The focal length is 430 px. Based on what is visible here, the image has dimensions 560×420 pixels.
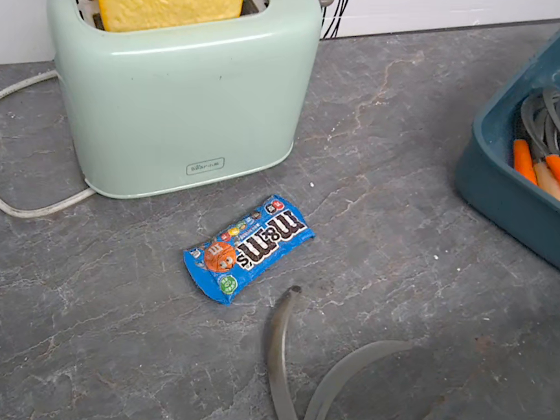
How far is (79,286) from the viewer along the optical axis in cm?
36.3

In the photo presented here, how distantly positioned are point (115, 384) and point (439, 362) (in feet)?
0.910

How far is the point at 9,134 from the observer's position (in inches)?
17.52

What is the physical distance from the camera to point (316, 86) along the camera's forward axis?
586 mm

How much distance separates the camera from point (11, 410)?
0.968ft

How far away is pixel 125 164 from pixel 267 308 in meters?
0.175

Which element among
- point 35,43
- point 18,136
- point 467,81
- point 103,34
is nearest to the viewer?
point 103,34

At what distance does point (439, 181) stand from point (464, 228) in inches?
2.36

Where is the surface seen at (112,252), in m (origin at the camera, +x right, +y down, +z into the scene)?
(-0.159, 0.038, 0.389)

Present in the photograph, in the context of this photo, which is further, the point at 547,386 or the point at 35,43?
the point at 35,43

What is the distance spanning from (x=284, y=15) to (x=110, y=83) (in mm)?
147

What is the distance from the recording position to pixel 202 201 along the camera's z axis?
0.444 m

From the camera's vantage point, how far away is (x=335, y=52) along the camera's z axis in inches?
25.00

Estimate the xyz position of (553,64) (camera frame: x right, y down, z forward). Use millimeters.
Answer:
(353, -177, 651)

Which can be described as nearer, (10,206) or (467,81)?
(10,206)

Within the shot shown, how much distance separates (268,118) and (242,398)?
0.761ft

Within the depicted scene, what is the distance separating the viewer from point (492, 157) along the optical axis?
17.66 inches

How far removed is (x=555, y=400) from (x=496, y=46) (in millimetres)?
495

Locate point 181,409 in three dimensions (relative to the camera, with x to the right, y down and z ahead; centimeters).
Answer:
(-7.9, 14.7, 32.4)

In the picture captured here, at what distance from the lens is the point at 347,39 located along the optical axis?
0.656 m

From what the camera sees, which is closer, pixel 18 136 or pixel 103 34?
pixel 103 34

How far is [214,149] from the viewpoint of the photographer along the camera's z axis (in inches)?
16.01

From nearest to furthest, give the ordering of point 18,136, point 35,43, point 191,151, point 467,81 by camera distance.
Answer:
point 191,151 → point 18,136 → point 35,43 → point 467,81
